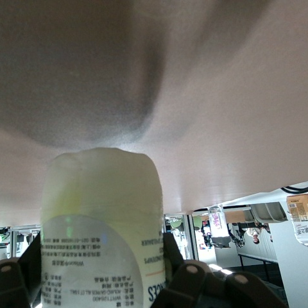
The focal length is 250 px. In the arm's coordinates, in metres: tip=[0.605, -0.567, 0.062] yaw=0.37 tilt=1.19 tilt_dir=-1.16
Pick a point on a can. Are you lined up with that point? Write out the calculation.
Can: at (101, 218)
Going straight down, the gripper lands at: (97, 150)
Offset right in the picture: about 0.003 m
Offset up in the picture: about 0.055 m, after correcting for the viewing angle (in raw pixels, the point is below the landing spot)
Picture right, in the arm's axes = (cos(yaw), sin(yaw)) = (cos(0.37), sin(0.37)) = (0.932, 0.362)
Picture up, in the arm's axes = (-sin(yaw), cos(yaw)) = (-0.362, 0.932)
Move = offset right * picture right + offset up * picture up = 0.003 * (0.932, 0.362) + 0.055 * (-0.362, 0.932) = (-0.017, 0.052) m
New position = tip + move = (0.605, -0.567) + (-0.017, 0.052) = (0.588, -0.515) m
Length of the move = sqrt((-0.017)^2 + 0.052^2) = 0.055 m
Lined up (within 0.02 m)? 0.055 >= 0.02, so no
